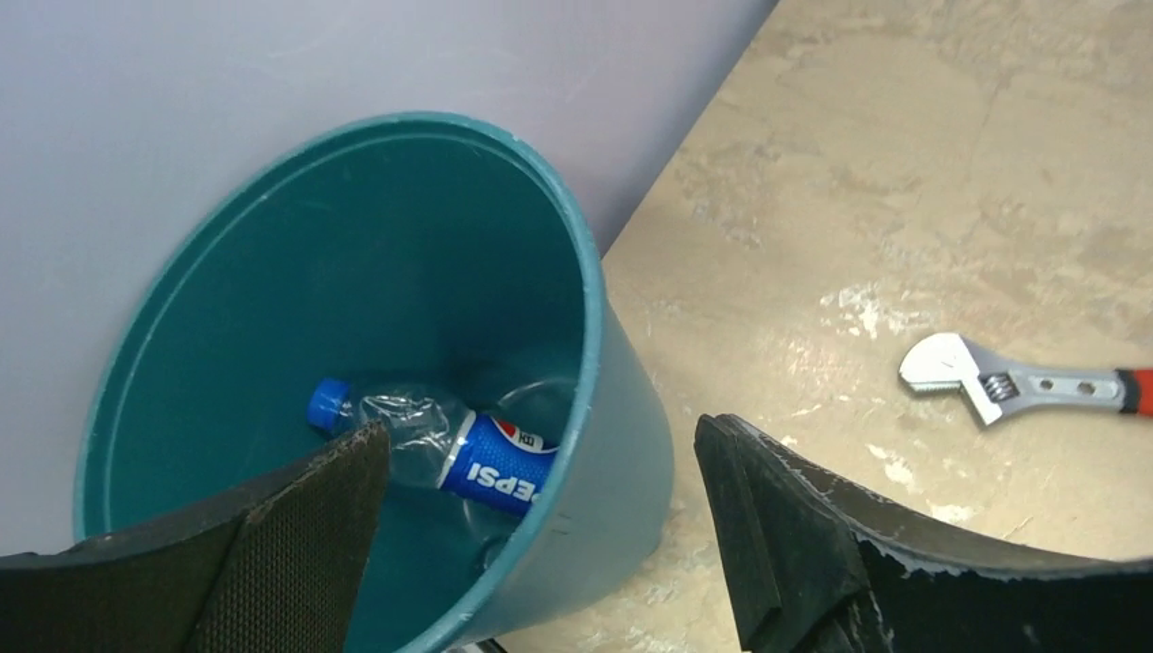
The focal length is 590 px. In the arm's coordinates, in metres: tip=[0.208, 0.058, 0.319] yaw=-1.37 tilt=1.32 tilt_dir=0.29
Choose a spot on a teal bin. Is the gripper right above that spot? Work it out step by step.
Teal bin: at (397, 257)
Going straight down, the gripper lands at: (713, 553)
Offset right in the picture ≈ -0.152 m
Offset up in the picture ≈ 0.156 m
Picture right, in the arm's axes = (cos(yaw), sin(yaw)) = (cos(-1.37), sin(-1.37)) = (0.199, -0.980)
Picture up, in the arm's axes = (-sin(yaw), cos(yaw)) = (0.980, 0.199)
Move = offset right · picture right + offset up · picture up = -0.152 · (0.199, -0.980) + 0.156 · (0.980, 0.199) = (0.123, 0.180) m
New position = tip + move = (0.208, 0.058) + (0.123, 0.180) = (0.331, 0.238) m
Distance to move = √(0.123² + 0.180²) = 0.218 m
Lined up (within 0.02 m)? 0.218 ≥ 0.02, so no
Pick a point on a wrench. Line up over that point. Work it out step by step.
Wrench: at (1006, 387)
Going straight down, the gripper lands at: (713, 553)
Offset right in the picture ≈ 0.200 m
Offset up in the picture ≈ 0.092 m
Picture right, in the arm's axes = (cos(yaw), sin(yaw)) = (cos(-1.37), sin(-1.37)) = (0.199, -0.980)
Picture up, in the arm's axes = (-sin(yaw), cos(yaw)) = (0.980, 0.199)
Move = offset right · picture right + offset up · picture up = 0.200 · (0.199, -0.980) + 0.092 · (0.980, 0.199) = (0.130, -0.178) m
New position = tip + move = (0.208, 0.058) + (0.130, -0.178) = (0.338, -0.120) m
Distance to move = √(0.130² + (-0.178)²) = 0.220 m
Already lined up (within 0.02 m)? 0.220 ≥ 0.02, so no
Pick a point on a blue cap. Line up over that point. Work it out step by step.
Blue cap: at (329, 393)
Going straight down, the gripper lands at: (713, 553)
Offset right in the picture ≈ -0.205 m
Offset up in the picture ≈ 0.081 m
Picture right, in the arm's axes = (cos(yaw), sin(yaw)) = (cos(-1.37), sin(-1.37)) = (0.199, -0.980)
Picture up, in the arm's axes = (-sin(yaw), cos(yaw)) = (0.980, 0.199)
Move = offset right · picture right + offset up · picture up = -0.205 · (0.199, -0.980) + 0.081 · (0.980, 0.199) = (0.039, 0.217) m
New position = tip + move = (0.208, 0.058) + (0.039, 0.217) = (0.247, 0.275) m
Distance to move = √(0.039² + 0.217²) = 0.220 m
Already lined up (within 0.02 m)? 0.220 ≥ 0.02, so no
